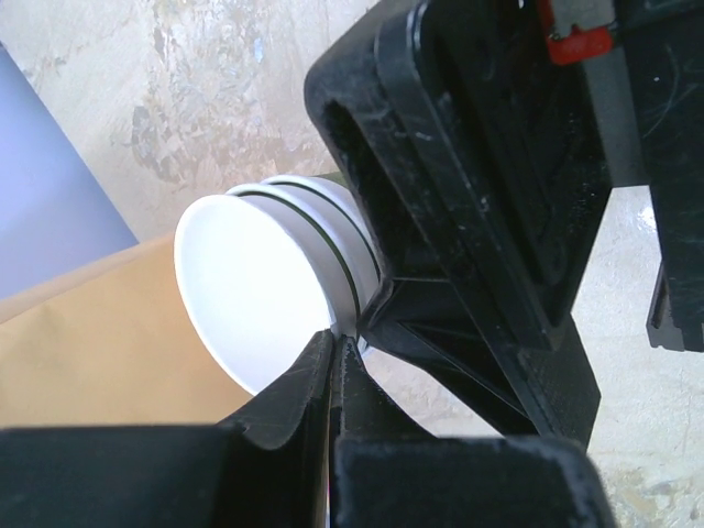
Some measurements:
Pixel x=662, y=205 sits 0.070m from the camera.
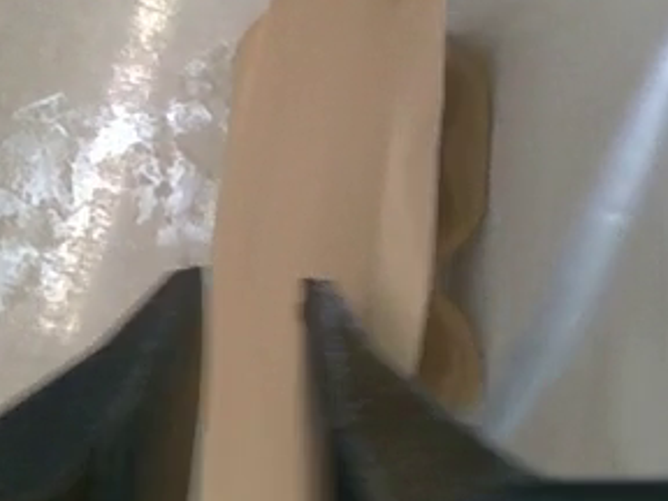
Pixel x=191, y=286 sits 0.139m from the camera.
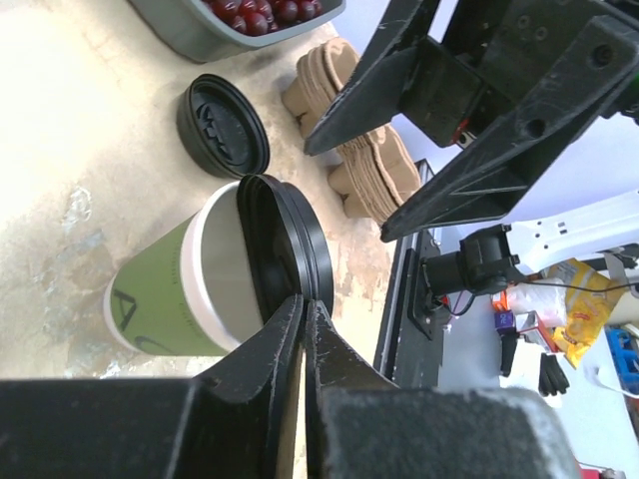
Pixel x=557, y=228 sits 0.497m from the camera.
